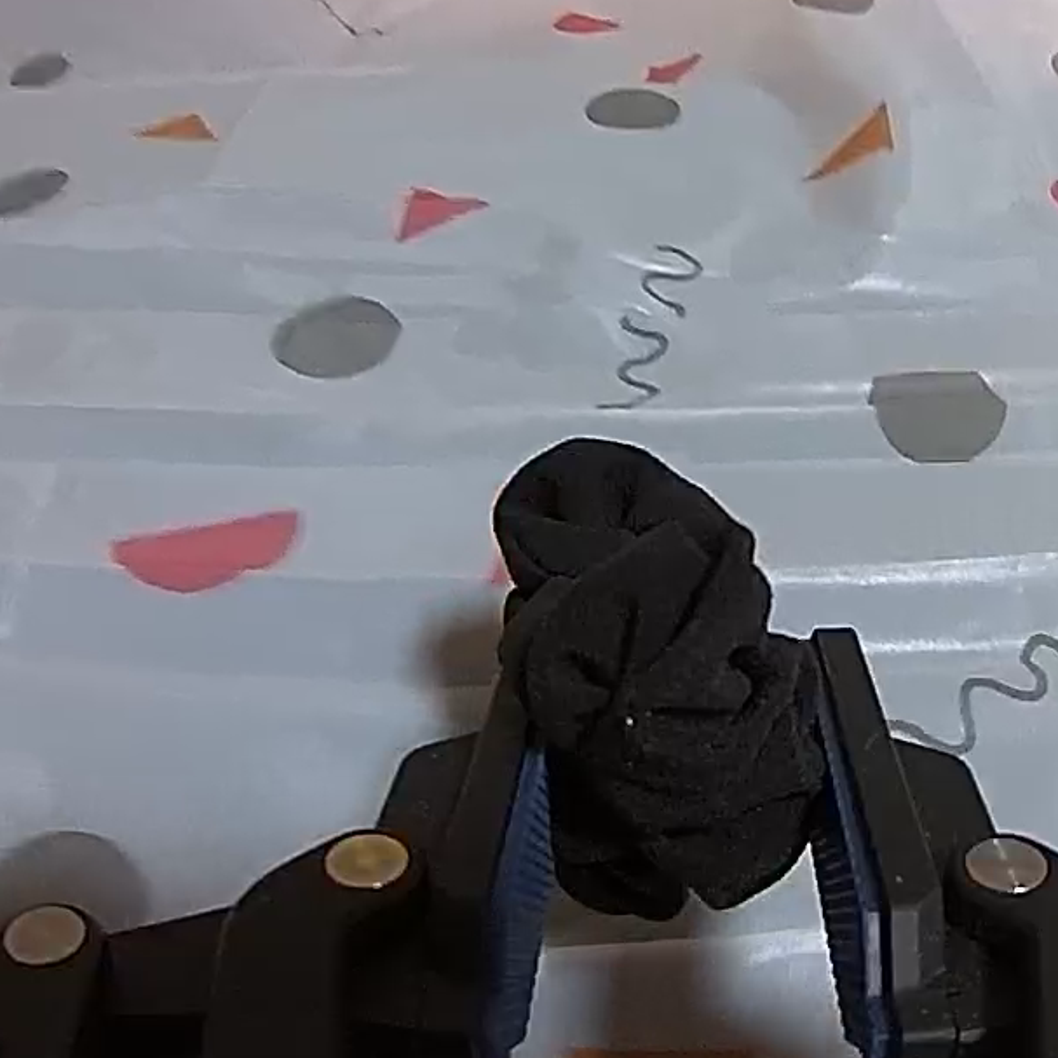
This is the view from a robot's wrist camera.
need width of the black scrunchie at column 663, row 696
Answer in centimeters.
2.7 cm
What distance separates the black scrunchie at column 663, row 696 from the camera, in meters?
0.100 m
